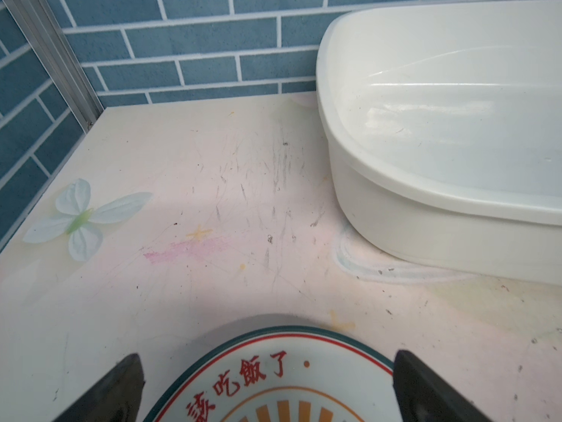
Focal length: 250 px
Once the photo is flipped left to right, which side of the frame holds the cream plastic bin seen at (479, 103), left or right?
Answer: left
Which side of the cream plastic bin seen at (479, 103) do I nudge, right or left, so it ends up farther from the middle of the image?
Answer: left
